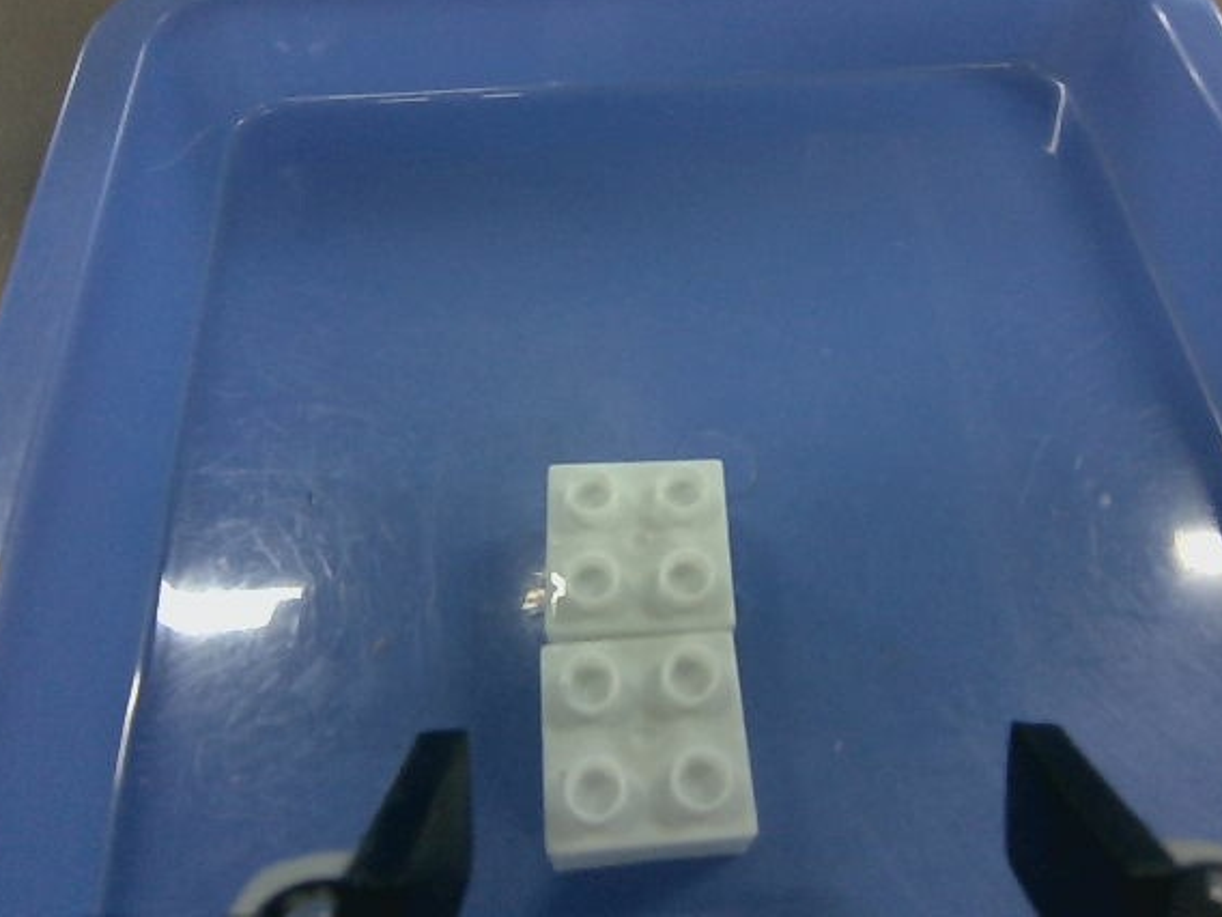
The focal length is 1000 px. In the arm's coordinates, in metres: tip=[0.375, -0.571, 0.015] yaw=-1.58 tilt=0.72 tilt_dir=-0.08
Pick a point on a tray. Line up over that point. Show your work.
Tray: at (936, 227)
Where the gripper would land: (734, 760)
Gap right in the image ≈ 0.058 m
Gap up in the image ≈ 0.127 m
Image right, in the arm's axes = (cos(yaw), sin(yaw)) = (cos(-1.58), sin(-1.58)) = (-0.009, -1.000)
Image up, in the arm's axes = (-sin(yaw), cos(yaw)) = (1.000, -0.009)
Move = gap right × image right + gap up × image up = 0.058 × (-0.009, -1.000) + 0.127 × (1.000, -0.009) = (0.126, -0.059) m
Goal = tip + move = (0.375, -0.571) + (0.126, -0.059) = (0.501, -0.630) m
Distance to move = √(0.126² + (-0.059)²) = 0.139 m
Lined up before the move (within 0.02 m)? 0.139 ≥ 0.02, so no
